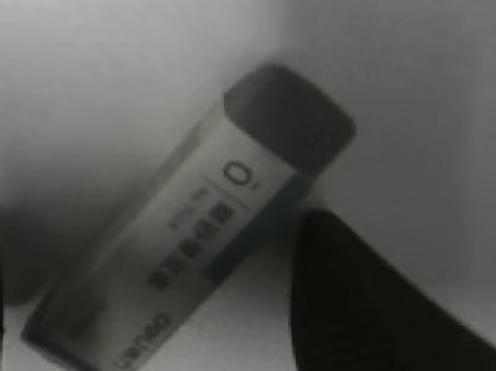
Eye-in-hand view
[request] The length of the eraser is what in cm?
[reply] 5.8
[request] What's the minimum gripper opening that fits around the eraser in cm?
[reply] 1.8
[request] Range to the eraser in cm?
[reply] 11.2
